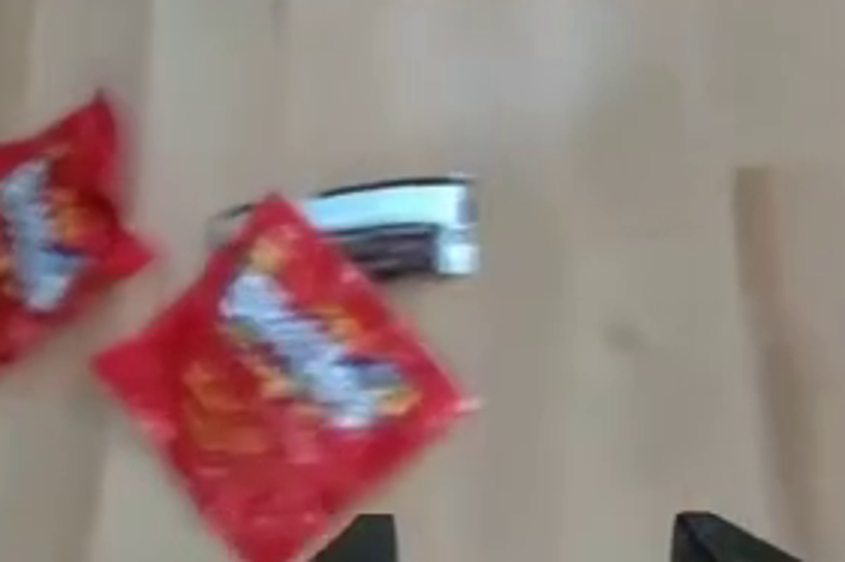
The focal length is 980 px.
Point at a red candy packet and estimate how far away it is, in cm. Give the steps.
Location: (281, 386)
Opposite edges: (175, 468), (379, 295)
Span in pixels = sqrt((379 - 175)^2 + (468 - 295)^2) = 267 px
Actual span ≈ 7.2 cm
Distance = focal length * actual span / span in pixels = 980 * 7.2 / 267 = 26.4 cm
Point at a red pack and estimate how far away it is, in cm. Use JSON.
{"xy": [40, 244], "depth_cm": 27.7}
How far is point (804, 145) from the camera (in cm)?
27.1
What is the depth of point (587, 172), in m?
0.278
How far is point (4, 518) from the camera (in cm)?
26.8
